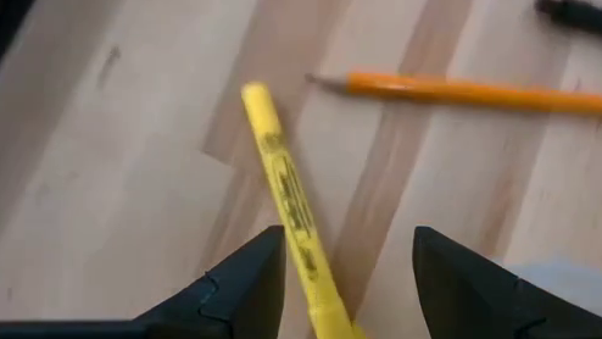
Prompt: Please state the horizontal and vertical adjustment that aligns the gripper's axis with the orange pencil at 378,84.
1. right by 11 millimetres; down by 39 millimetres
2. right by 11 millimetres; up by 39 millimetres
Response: 2. right by 11 millimetres; up by 39 millimetres

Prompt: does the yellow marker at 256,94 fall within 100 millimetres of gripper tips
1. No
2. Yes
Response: 2. Yes

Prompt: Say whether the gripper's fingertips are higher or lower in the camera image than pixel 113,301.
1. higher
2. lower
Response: 1. higher

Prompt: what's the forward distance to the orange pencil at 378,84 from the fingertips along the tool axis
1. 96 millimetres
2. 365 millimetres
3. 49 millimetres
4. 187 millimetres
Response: 3. 49 millimetres

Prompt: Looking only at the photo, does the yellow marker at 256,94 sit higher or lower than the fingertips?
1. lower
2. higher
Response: 2. higher

